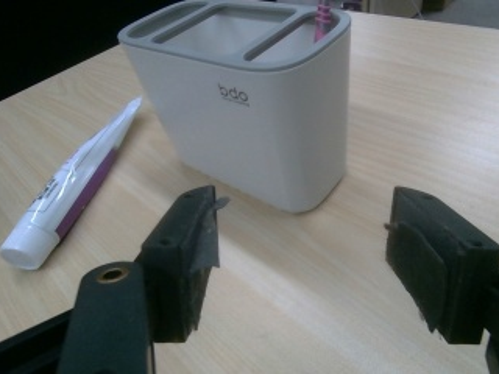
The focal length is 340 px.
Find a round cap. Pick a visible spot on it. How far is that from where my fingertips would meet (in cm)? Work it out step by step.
Where the fingertips would meet: pixel (299, 206), depth ≈ 11.2 cm
Round cap: pixel (30, 243), depth ≈ 22.8 cm
Ahead = object depth - fingertip depth = 22.8 - 11.2 = 11.6 cm
Right of the fingertips ≈ -17.3 cm
Down from the fingertips ≈ 3.2 cm
Total distance = √(ahead² + right² + down²) = √(11.6² + (-17.3)² + 3.2²) = 21.1 cm
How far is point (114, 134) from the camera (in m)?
0.317
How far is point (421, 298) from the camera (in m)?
0.081
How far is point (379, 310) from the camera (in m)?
0.186
